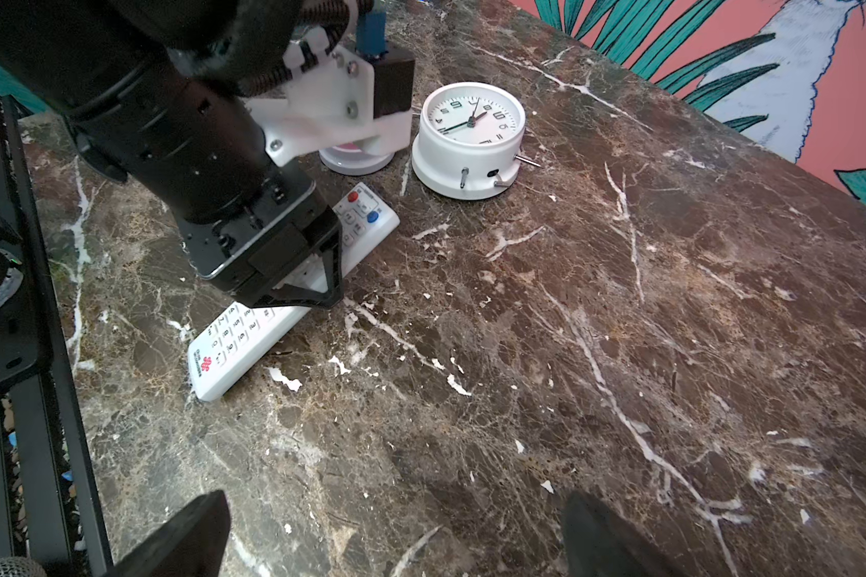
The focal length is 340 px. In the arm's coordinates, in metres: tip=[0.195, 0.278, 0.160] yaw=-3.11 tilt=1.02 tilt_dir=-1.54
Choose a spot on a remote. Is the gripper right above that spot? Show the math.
Remote: pixel (244, 330)
Spot straight below the gripper: (389, 531)
Offset right in the image ≈ -0.103 m
Offset up in the image ≈ 0.116 m
Image right, in the arm's axes = (cos(yaw), sin(yaw)) = (cos(-3.11), sin(-3.11)) = (-1.000, -0.032)
Image up, in the arm's axes = (-sin(yaw), cos(yaw)) = (0.032, -1.000)
Move = offset right * image right + offset up * image up = -0.103 * (-1.000, -0.032) + 0.116 * (0.032, -1.000) = (0.107, -0.113) m
Target = tip + move = (0.195, 0.278) + (0.107, -0.113) = (0.302, 0.165) m
Length of the move = sqrt(0.107^2 + (-0.113)^2) = 0.156 m
Lined up (within 0.02 m)? 0.156 >= 0.02, so no
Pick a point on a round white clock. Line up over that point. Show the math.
Round white clock: pixel (473, 118)
Spot straight below the gripper: (389, 531)
Offset right in the image ≈ 0.085 m
Offset up in the image ≈ 0.329 m
Image right, in the arm's axes = (cos(yaw), sin(yaw)) = (cos(-3.11), sin(-3.11)) = (-1.000, -0.032)
Image up, in the arm's axes = (-sin(yaw), cos(yaw)) = (0.032, -1.000)
Move = offset right * image right + offset up * image up = 0.085 * (-1.000, -0.032) + 0.329 * (0.032, -1.000) = (-0.074, -0.332) m
Target = tip + move = (0.195, 0.278) + (-0.074, -0.332) = (0.121, -0.054) m
Length of the move = sqrt((-0.074)^2 + (-0.332)^2) = 0.340 m
Lined up to begin with (within 0.02 m)? 0.340 >= 0.02, so no
